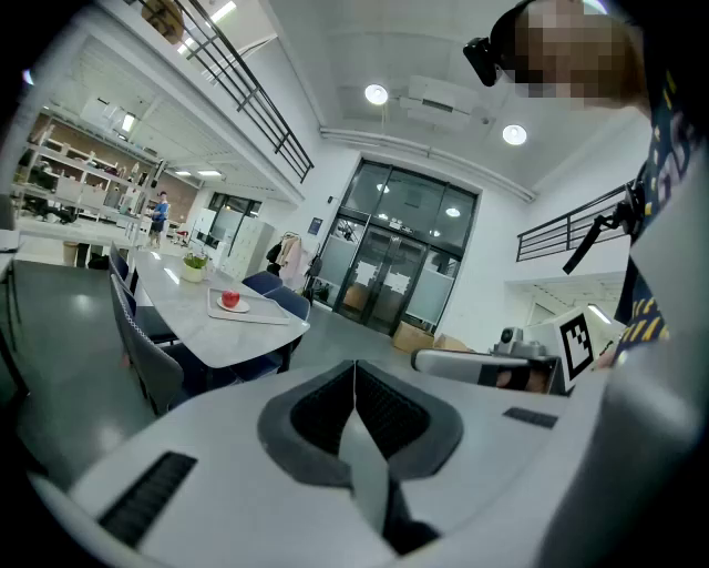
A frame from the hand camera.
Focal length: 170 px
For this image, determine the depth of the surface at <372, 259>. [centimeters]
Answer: 414.7 centimeters or so.
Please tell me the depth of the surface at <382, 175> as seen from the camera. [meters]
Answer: 4.116 meters from the camera.
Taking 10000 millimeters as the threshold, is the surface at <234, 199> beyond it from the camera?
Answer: no
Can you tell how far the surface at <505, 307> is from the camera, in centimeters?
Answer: 323.3 centimeters from the camera.
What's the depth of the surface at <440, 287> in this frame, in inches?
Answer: That's 153.0 inches.
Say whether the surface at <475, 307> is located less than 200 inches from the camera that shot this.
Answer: yes
